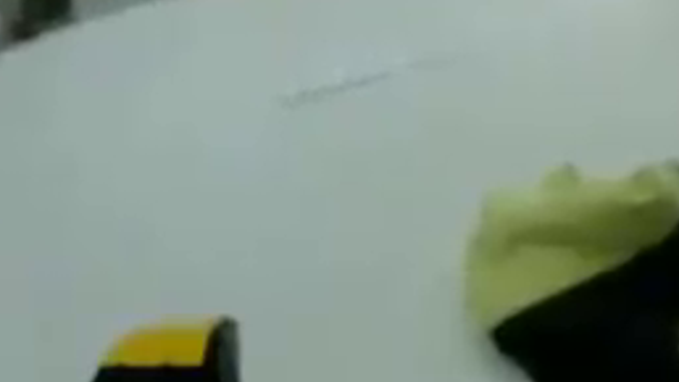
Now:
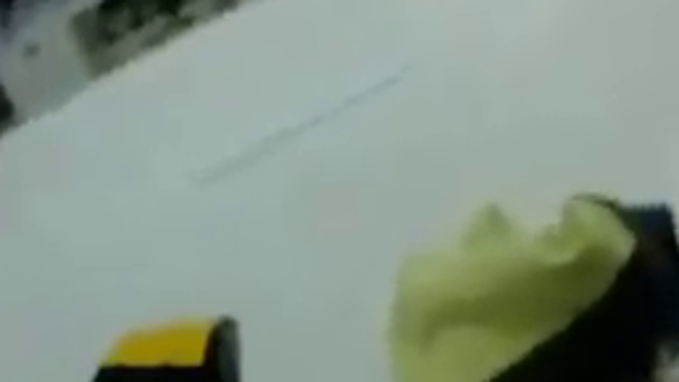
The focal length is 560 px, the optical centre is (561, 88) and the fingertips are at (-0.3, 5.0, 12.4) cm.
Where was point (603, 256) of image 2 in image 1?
[669, 207]
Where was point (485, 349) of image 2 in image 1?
[555, 267]
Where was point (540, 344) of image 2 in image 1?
[602, 272]
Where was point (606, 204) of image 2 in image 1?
[678, 168]
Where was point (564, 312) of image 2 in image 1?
[629, 247]
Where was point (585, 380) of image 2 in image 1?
[625, 316]
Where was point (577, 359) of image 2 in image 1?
[624, 295]
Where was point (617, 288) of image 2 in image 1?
[674, 236]
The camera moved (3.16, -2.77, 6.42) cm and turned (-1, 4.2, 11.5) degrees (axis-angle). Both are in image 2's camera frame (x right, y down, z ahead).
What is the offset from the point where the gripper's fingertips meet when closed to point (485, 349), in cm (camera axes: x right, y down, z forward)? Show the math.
In image 1: (555, 267)
Lens distortion: too large to triangulate
Depth by eye ≈ 25.3 cm
Right of the camera ≈ -3.8 cm
Down from the camera ≈ 12.8 cm
From the fingertips = (right, down, depth) − fingertips = (-3.8, 12.8, 25.3) − (-0.3, 5.0, 12.4) = (-3.5, 7.8, 12.9) cm
Is that point where the fingertips would close? no
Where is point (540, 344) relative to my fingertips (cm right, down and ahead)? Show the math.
In image 1: (602, 272)
Lens distortion: too large to triangulate
Depth by eye ≈ 25.1 cm
Right of the camera ≈ -1.0 cm
Down from the camera ≈ 12.4 cm
From the fingertips = (right, down, depth) − fingertips = (-1.0, 12.4, 25.1) − (-0.3, 5.0, 12.4) = (-0.7, 7.4, 12.7) cm
Is that point where the fingertips would close? no
